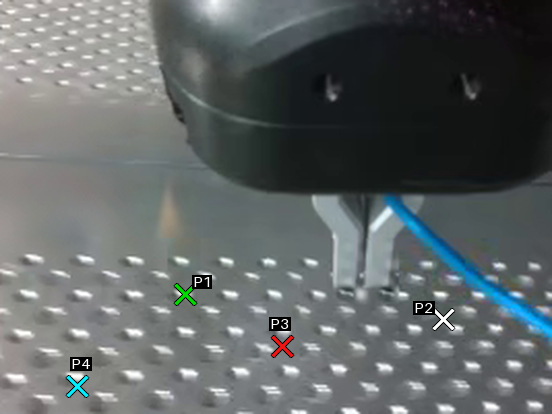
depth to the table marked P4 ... 0.230 metres
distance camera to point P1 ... 0.271 metres
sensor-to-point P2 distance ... 0.280 metres
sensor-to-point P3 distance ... 0.256 metres
